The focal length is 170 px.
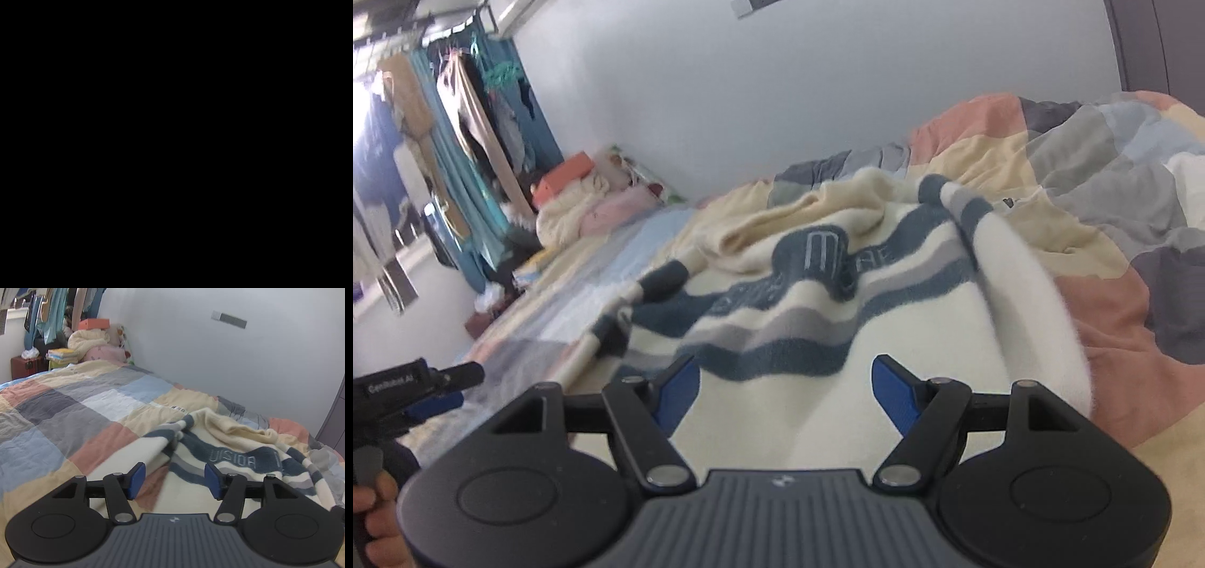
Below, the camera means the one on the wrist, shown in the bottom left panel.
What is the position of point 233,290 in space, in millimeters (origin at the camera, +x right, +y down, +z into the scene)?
(619, -1414, 1266)

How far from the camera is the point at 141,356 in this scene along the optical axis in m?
1.943

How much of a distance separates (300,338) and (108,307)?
2.340m

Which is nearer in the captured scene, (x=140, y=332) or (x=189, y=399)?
(x=189, y=399)

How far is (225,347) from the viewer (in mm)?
1588

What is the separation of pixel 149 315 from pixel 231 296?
948 millimetres

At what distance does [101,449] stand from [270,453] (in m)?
0.433

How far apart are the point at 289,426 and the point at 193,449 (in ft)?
2.034

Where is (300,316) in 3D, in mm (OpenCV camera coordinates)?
(1310, -1142, 1120)

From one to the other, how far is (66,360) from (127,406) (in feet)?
4.230

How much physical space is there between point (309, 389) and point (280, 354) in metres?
0.518

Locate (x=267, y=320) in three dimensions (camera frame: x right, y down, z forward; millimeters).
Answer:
(948, -1084, 1297)

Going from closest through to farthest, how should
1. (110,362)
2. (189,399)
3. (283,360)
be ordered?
1. (189,399)
2. (110,362)
3. (283,360)

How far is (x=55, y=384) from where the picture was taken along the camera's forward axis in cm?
59.2

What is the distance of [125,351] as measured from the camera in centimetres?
186.2

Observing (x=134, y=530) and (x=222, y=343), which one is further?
(x=222, y=343)

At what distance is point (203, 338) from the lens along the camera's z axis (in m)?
1.623

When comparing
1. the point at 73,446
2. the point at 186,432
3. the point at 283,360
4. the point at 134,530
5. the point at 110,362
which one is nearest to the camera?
the point at 134,530

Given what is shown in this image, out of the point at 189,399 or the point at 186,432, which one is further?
the point at 189,399

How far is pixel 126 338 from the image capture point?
6.178ft

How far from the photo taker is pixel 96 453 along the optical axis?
0.364 metres

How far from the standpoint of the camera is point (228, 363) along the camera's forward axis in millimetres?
1652

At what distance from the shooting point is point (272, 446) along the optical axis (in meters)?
0.476
